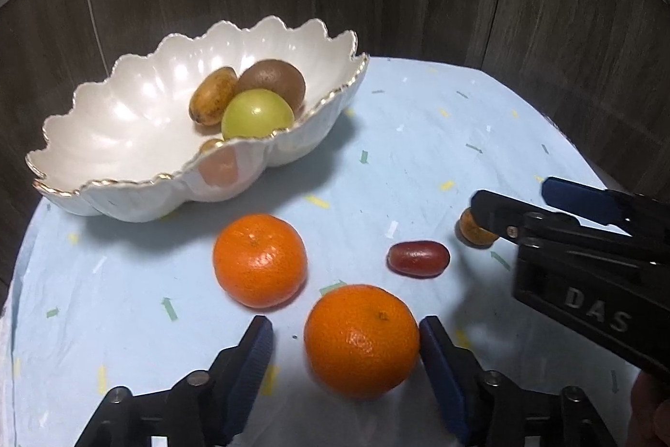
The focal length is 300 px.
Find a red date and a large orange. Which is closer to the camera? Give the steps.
Red date: at (424, 258), depth ≈ 14.9 cm
Large orange: at (360, 334), depth ≈ 10.1 cm
Depths: 10.1 < 14.9
Answer: large orange
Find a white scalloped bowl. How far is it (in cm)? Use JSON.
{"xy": [128, 156], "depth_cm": 20.0}
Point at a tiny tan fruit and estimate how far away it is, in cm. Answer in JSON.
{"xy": [213, 95], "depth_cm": 18.7}
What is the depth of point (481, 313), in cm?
14.3
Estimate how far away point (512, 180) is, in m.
0.206
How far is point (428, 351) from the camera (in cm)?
10.4
